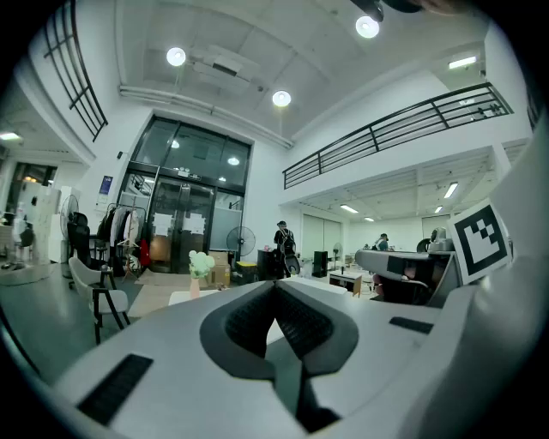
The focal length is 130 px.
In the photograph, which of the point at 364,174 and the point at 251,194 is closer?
the point at 364,174

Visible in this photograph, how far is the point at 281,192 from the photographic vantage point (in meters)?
5.393

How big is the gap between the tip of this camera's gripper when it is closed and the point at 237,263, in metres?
3.746

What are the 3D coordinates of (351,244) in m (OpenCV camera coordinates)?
(5.411, 1.951, 8.245)

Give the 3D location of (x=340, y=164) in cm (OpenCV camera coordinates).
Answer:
(197.2, -156.8, 343.8)

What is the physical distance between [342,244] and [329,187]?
5.967 m

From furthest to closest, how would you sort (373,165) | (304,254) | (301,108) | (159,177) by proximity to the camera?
1. (304,254)
2. (301,108)
3. (159,177)
4. (373,165)

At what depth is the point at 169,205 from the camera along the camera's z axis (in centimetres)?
340.7

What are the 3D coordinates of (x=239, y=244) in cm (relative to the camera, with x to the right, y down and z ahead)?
(-108.9, 87.8, 398.1)

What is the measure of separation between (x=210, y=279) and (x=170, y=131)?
527.5 cm

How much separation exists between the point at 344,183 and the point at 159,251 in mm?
5607

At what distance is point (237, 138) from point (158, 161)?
3186 mm

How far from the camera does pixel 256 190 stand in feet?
15.967

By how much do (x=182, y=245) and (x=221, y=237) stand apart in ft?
4.319

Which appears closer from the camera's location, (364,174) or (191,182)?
(364,174)

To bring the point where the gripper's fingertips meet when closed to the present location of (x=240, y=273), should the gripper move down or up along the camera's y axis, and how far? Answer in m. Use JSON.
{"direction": "down", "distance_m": 1.475}

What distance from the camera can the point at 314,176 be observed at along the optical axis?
4187 millimetres

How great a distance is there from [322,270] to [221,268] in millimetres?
4649

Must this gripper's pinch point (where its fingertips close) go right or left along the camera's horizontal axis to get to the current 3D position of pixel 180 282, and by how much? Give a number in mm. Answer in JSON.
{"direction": "left", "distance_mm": 2470}

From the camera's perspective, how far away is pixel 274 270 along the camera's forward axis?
3758mm

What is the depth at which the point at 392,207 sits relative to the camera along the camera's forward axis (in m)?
4.678

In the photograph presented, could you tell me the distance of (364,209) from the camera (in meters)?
5.472

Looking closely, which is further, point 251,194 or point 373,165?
point 251,194

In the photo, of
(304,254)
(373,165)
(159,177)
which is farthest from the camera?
(304,254)

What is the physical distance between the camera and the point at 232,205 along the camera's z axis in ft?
15.269

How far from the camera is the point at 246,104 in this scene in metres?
4.343

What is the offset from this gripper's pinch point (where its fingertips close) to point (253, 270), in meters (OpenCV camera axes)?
(-0.576, 1.415, 3.275)
